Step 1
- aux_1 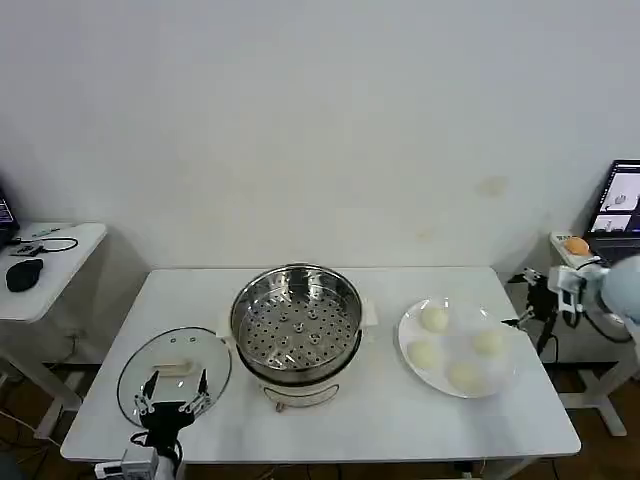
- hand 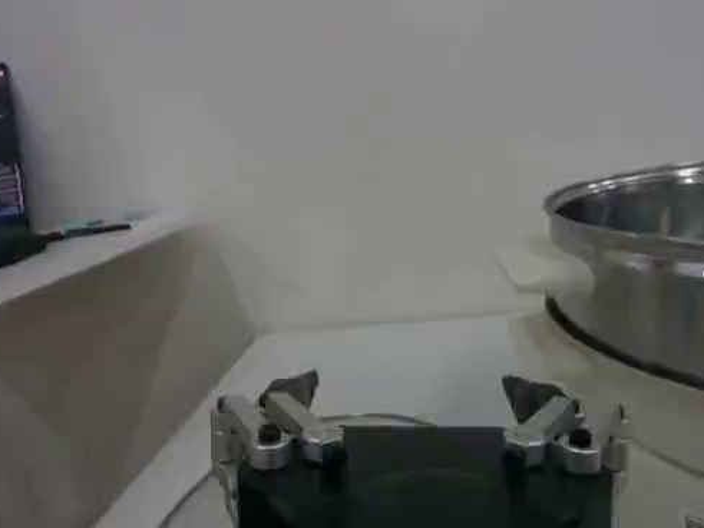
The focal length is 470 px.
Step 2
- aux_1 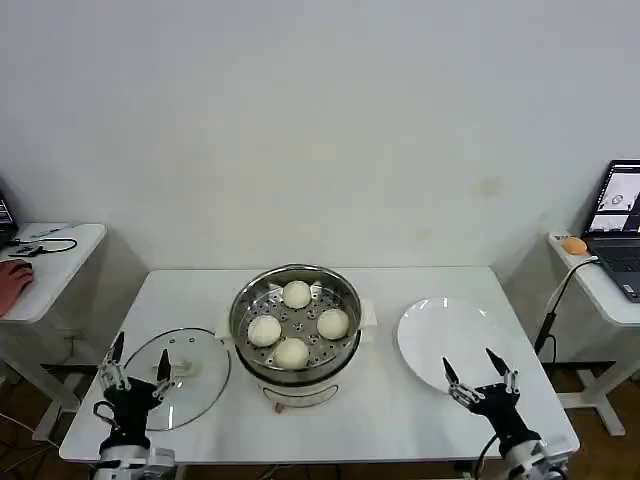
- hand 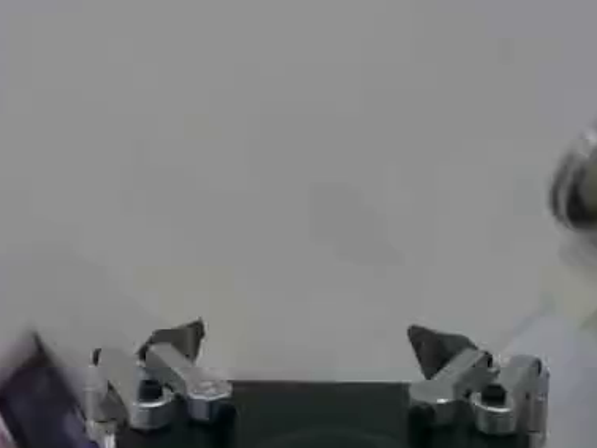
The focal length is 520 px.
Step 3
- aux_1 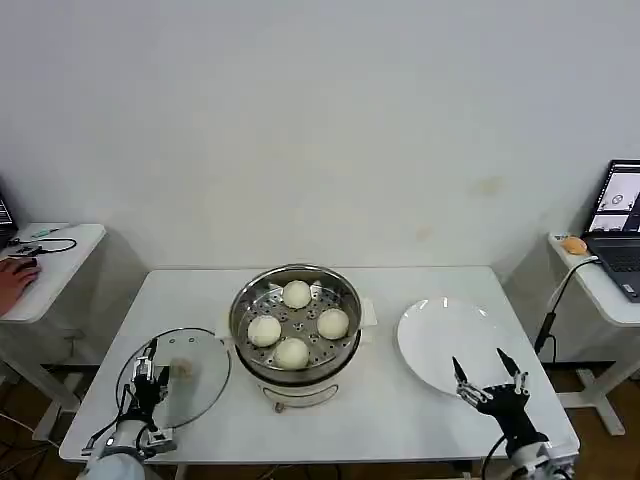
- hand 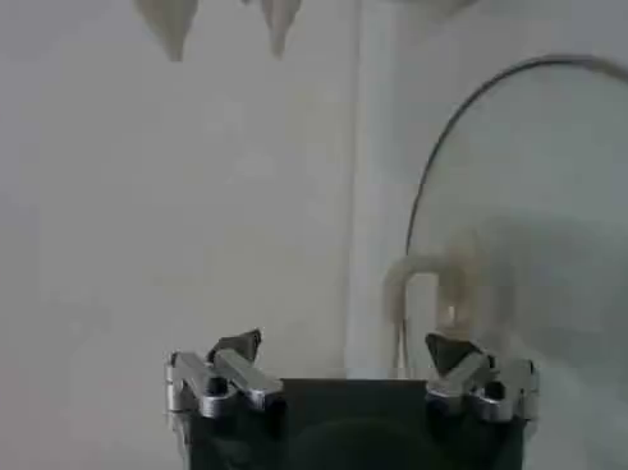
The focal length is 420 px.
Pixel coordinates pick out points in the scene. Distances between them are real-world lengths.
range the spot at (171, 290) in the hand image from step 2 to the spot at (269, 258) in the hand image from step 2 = 14 centimeters
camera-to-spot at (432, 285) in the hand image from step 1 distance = 71 centimeters
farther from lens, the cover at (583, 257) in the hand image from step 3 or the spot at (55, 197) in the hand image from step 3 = The spot at (55, 197) in the hand image from step 3
